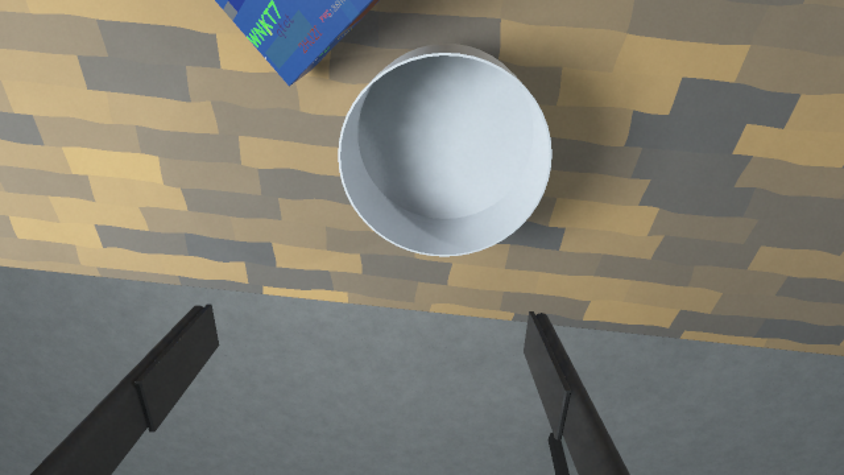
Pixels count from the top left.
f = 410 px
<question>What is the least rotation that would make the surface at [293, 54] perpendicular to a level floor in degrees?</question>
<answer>63 degrees</answer>
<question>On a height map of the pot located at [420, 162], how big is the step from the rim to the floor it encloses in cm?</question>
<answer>5.2 centimetres</answer>
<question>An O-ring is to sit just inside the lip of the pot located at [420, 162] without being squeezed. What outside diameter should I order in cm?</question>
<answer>13.0 centimetres</answer>
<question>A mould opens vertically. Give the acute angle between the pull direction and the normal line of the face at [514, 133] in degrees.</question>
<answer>0 degrees</answer>
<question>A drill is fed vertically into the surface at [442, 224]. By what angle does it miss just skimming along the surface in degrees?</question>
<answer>3 degrees</answer>
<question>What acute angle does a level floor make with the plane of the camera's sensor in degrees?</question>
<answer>31 degrees</answer>
